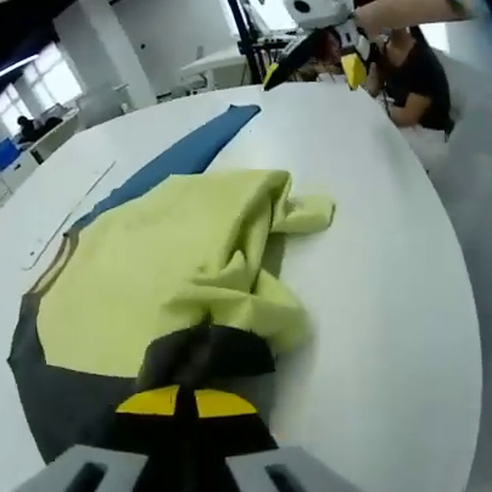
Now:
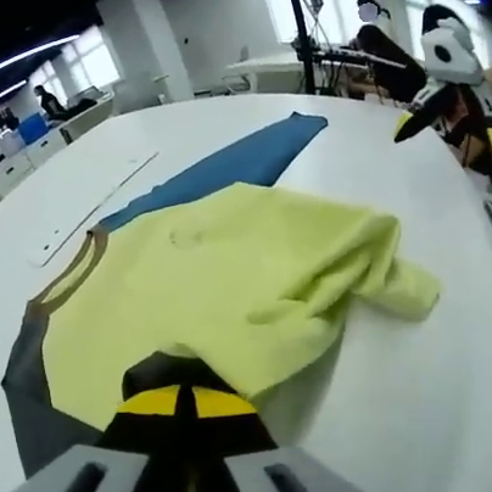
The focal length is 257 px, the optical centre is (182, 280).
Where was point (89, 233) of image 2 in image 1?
[65, 235]
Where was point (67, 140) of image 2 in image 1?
[38, 161]
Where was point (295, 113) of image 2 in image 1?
[231, 106]
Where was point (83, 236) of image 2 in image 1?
[61, 239]
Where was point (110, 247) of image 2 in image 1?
[80, 243]
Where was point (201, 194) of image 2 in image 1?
[148, 189]
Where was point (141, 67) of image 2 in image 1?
[102, 78]
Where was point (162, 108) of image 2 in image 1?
[122, 118]
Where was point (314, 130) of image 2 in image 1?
[246, 118]
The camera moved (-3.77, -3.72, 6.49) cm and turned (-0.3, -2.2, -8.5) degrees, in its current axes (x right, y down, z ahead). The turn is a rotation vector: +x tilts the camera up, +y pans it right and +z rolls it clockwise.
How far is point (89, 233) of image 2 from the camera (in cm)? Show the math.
Match in image 1: (65, 235)
Lens distortion: too large to triangulate
Depth by eye ≈ 31.8 cm
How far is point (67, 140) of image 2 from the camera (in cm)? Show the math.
Match in image 1: (38, 161)
Lens distortion: too large to triangulate
Depth by eye ≈ 209.4 cm
